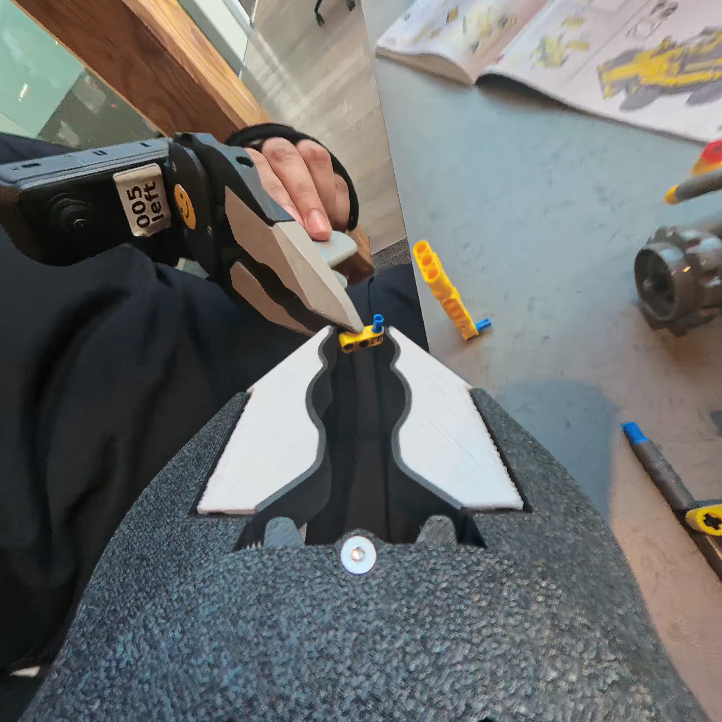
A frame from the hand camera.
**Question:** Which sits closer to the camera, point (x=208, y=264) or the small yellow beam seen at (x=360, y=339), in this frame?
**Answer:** the small yellow beam seen at (x=360, y=339)

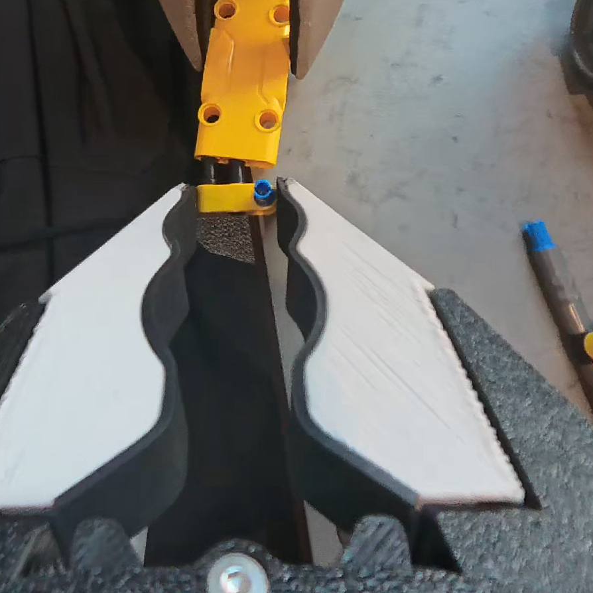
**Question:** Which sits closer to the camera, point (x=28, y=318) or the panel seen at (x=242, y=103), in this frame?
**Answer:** point (x=28, y=318)

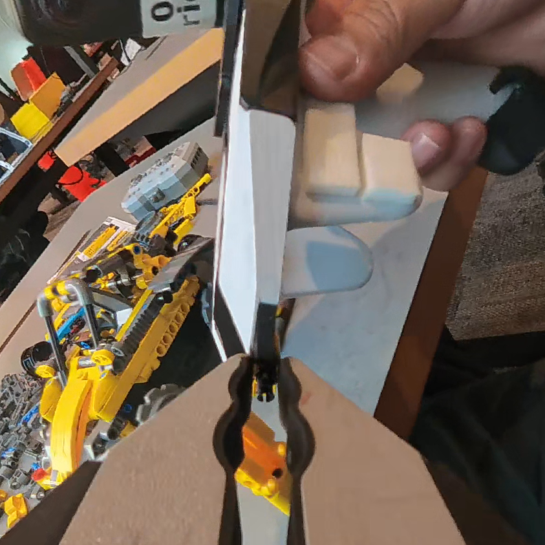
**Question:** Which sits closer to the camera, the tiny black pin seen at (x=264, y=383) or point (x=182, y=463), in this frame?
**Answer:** point (x=182, y=463)

